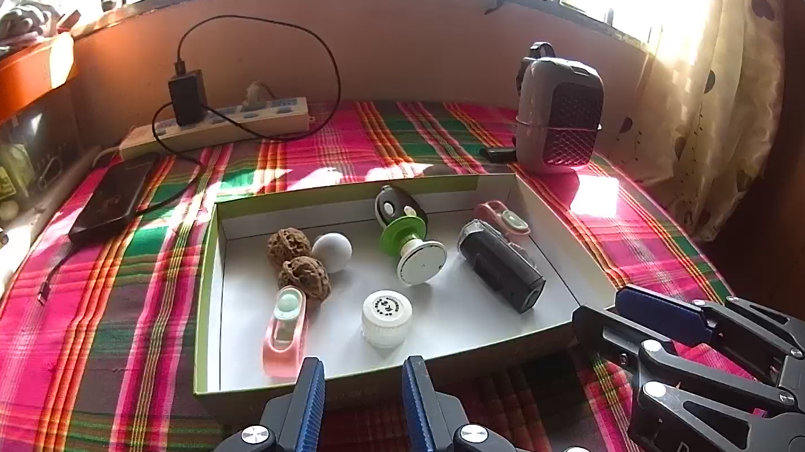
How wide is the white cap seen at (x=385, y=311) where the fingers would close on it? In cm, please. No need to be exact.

~3 centimeters

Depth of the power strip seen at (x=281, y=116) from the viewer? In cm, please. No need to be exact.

~38 centimeters

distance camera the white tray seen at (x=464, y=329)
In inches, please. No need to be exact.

~8 inches

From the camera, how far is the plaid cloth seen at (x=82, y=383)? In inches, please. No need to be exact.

~6 inches

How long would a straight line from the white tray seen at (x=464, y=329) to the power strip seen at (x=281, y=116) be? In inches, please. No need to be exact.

~13 inches

